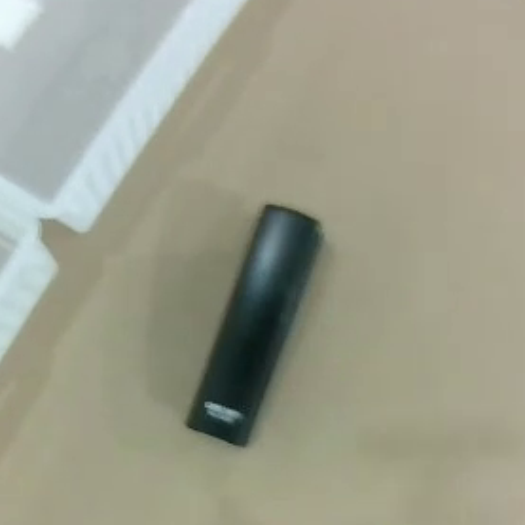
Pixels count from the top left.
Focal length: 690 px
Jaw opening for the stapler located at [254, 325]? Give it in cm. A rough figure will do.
3 centimetres
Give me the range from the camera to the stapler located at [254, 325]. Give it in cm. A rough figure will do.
31 centimetres
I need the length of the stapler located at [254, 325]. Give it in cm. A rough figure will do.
11 centimetres
